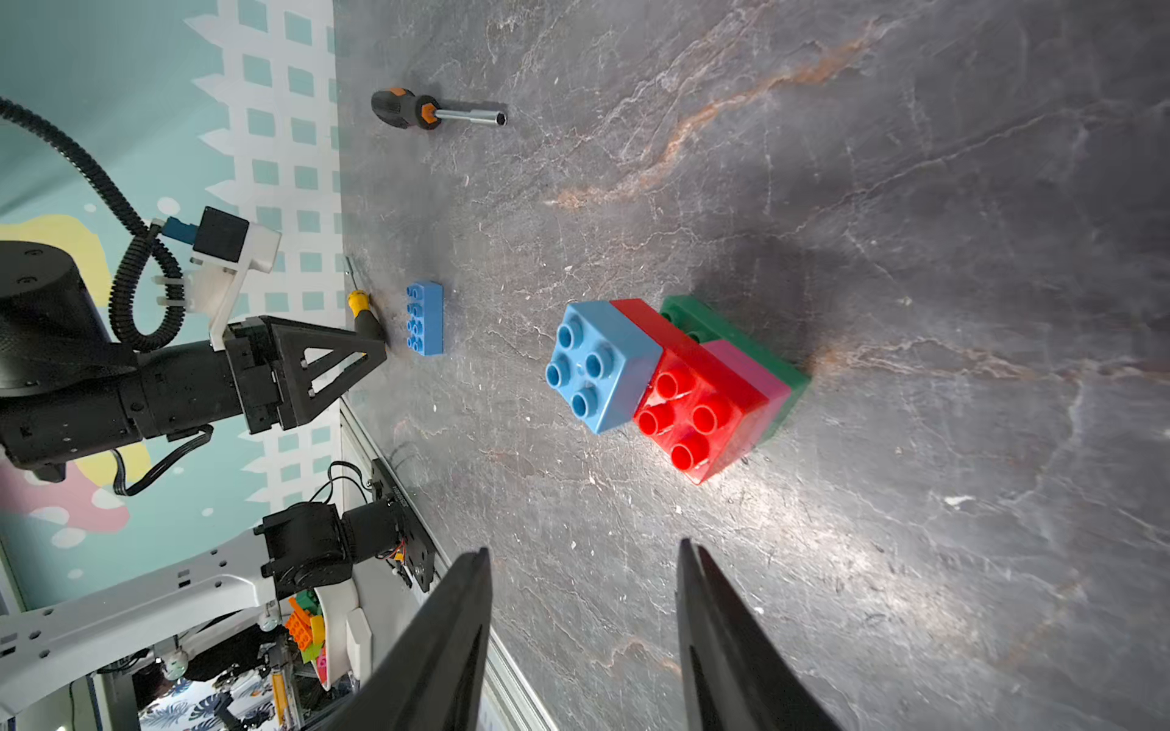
1. For the yellow-and-black screwdriver @ (359, 303) to reach the orange-and-black screwdriver @ (404, 110), which vertical direction in the image does it need to move?
up
2. answer left or right: which way must the yellow-and-black screwdriver @ (359, 303) move to be horizontally centred in the image?
right
3. Taking the small blue brick @ (603, 363) as the reference point, is the yellow-and-black screwdriver @ (359, 303) to the right or to the left in the picture?
left
4. Taking the orange-and-black screwdriver @ (404, 110) as the fixed target, in which direction, right or left, must the small blue brick @ (603, 363) travel within the frame?
left
